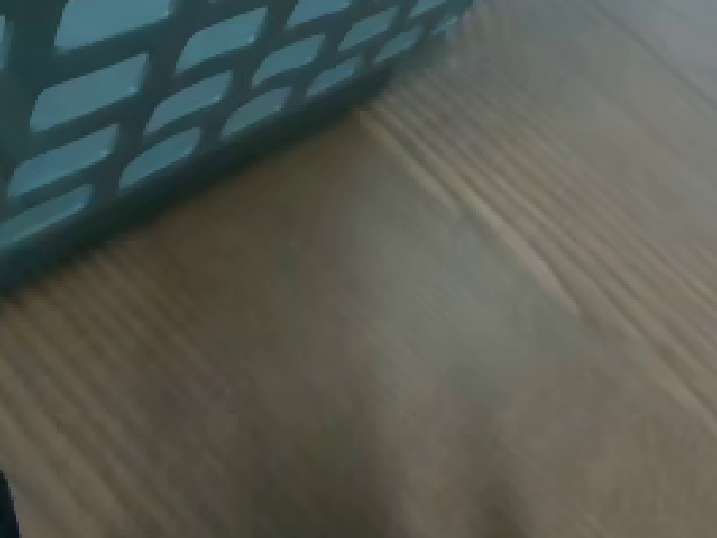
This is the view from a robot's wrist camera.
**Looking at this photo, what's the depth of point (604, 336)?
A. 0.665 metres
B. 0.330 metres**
B. 0.330 metres

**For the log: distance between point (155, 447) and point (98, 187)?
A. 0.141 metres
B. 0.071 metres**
B. 0.071 metres

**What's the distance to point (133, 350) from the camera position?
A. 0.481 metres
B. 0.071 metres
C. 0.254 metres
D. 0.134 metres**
C. 0.254 metres

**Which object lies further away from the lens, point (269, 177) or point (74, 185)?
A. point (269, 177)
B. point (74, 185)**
A. point (269, 177)

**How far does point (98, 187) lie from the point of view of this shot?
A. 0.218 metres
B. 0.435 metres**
A. 0.218 metres

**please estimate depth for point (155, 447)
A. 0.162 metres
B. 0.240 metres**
B. 0.240 metres

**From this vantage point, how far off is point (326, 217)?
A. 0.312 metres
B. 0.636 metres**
A. 0.312 metres

